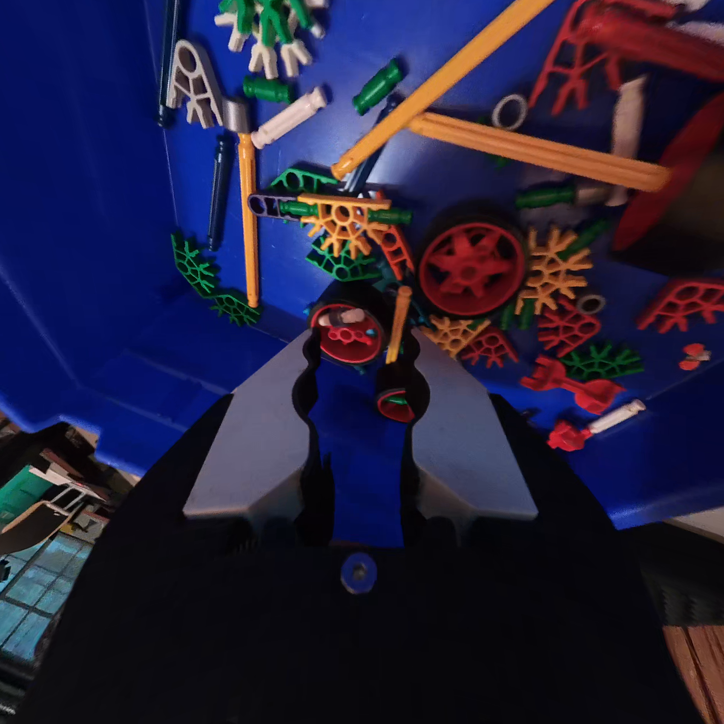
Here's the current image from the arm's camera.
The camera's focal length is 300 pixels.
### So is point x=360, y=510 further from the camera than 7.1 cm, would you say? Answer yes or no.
yes

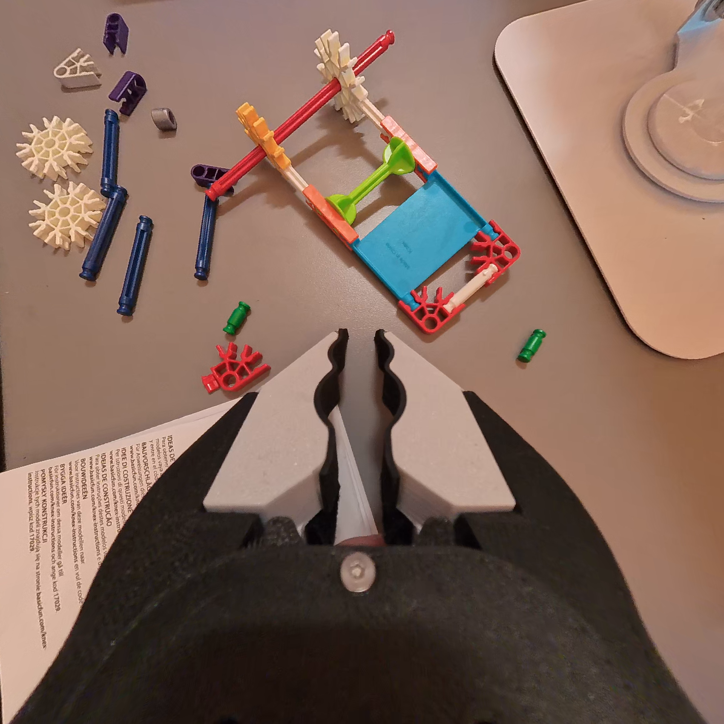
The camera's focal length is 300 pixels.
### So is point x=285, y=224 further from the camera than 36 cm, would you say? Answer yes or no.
no

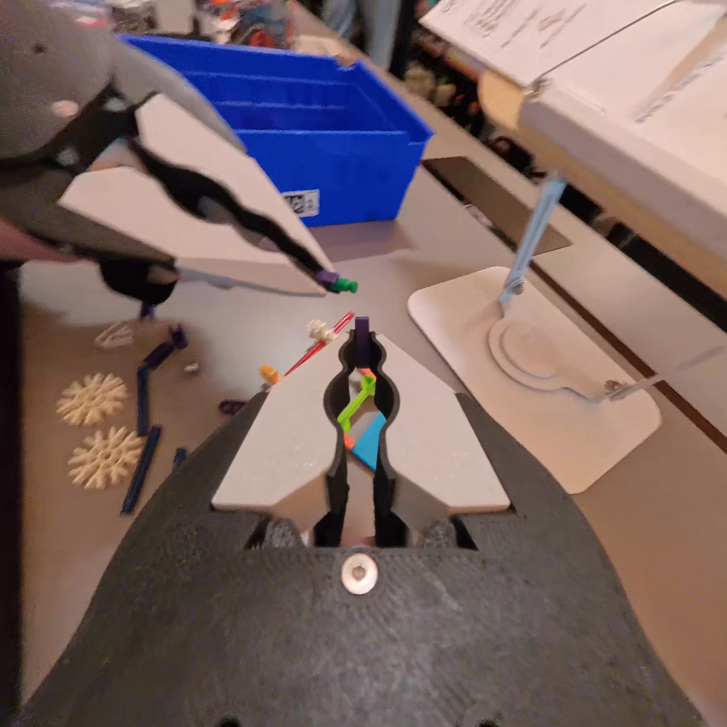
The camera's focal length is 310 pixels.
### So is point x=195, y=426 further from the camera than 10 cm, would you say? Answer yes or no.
yes

